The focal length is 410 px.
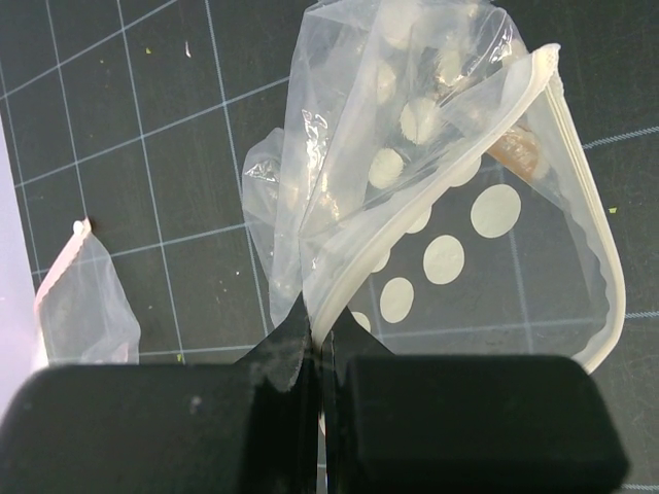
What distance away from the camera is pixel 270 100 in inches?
13.14

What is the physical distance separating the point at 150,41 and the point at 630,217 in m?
0.42

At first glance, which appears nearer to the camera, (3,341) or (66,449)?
(66,449)

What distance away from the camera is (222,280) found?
36.9 centimetres

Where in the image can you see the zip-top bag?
(443, 206)

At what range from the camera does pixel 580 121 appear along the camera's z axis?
247mm

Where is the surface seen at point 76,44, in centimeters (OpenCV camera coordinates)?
(-26.9, -21.7, 42.3)

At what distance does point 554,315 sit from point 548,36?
17.7cm

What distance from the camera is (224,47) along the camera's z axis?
0.35 metres

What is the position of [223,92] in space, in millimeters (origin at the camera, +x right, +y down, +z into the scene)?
(-93, -137, 352)

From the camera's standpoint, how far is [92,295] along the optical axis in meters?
0.44

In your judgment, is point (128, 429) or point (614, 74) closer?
point (128, 429)

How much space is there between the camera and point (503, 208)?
26.9 centimetres

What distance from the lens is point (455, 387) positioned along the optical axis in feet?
0.11

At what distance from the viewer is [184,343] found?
0.40 meters

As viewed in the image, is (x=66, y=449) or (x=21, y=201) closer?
(x=66, y=449)

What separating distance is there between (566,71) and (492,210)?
9.5 centimetres

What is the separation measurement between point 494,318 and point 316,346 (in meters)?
0.22
